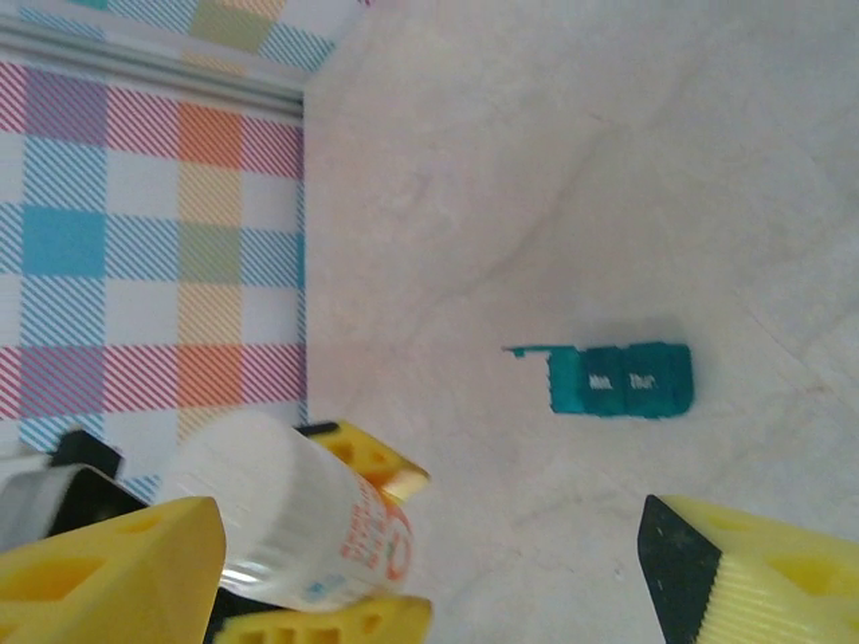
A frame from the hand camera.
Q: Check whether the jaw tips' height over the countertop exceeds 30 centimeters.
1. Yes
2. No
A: 2.
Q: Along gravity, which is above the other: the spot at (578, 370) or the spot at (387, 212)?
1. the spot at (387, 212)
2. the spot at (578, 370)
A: 2.
